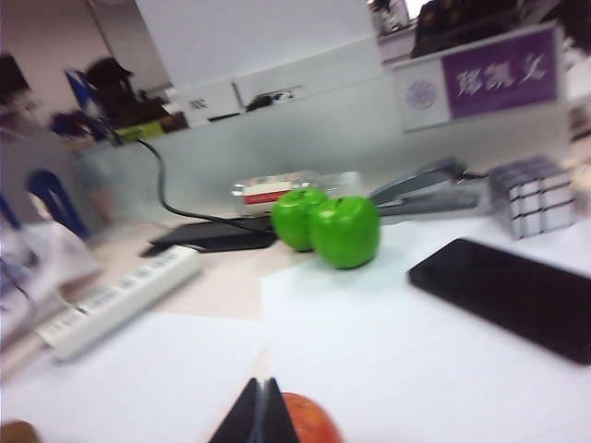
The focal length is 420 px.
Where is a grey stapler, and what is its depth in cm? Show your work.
Pixel: (441, 186)
Edges: (430, 164), (430, 213)
Size in the image = 213 − 164 = 49 px
True size ≈ 6.0 cm
Depth = focal length × true size ÷ size in the image = 420 × 6.0 ÷ 49 = 51.4 cm
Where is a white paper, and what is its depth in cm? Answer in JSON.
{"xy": [159, 382], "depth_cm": 39.2}
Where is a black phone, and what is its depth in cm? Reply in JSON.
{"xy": [538, 300], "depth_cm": 32.2}
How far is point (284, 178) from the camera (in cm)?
64.2
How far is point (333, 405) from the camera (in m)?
0.308
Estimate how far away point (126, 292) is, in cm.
51.2
